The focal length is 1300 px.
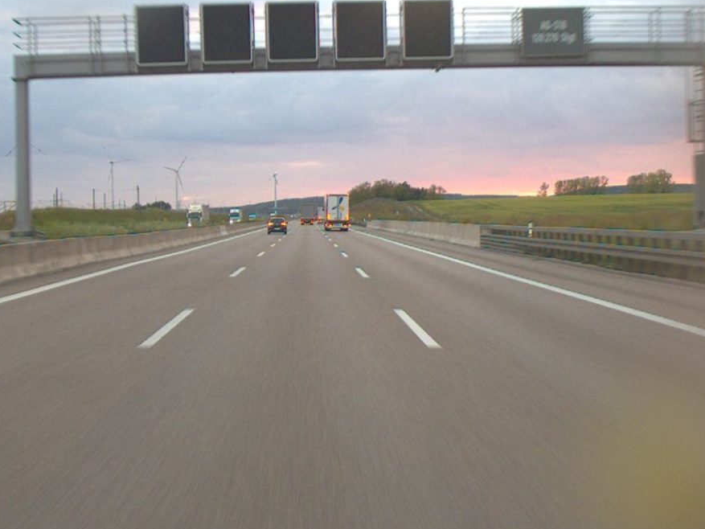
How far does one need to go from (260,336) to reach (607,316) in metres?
6.99

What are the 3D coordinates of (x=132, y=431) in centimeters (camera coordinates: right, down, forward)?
(-170, 122, 1004)

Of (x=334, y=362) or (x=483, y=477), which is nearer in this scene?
(x=483, y=477)

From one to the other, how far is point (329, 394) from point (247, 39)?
24800 mm

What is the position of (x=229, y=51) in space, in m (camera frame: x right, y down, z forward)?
(-3.41, -5.64, 35.87)

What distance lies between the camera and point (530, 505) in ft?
24.4

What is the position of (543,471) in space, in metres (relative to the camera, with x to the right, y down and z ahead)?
(1.24, 1.28, 8.52)

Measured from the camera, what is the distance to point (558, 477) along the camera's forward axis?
8.28 metres

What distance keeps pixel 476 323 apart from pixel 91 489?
43.8ft

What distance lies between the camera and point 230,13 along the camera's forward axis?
35817 millimetres

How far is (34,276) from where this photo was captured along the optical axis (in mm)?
32122

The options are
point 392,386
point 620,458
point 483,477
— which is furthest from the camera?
point 392,386

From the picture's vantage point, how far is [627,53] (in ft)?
120

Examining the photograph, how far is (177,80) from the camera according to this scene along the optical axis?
3622 centimetres

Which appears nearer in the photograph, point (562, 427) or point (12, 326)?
point (562, 427)

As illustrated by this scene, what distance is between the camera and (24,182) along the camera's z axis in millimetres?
36120

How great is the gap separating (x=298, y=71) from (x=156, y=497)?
29150mm

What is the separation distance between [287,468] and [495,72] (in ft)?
95.5

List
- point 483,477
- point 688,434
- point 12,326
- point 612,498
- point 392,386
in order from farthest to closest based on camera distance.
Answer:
1. point 12,326
2. point 392,386
3. point 688,434
4. point 483,477
5. point 612,498

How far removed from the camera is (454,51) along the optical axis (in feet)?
117

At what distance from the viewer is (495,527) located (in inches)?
273

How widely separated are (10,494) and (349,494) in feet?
6.58

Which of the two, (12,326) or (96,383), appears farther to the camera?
(12,326)
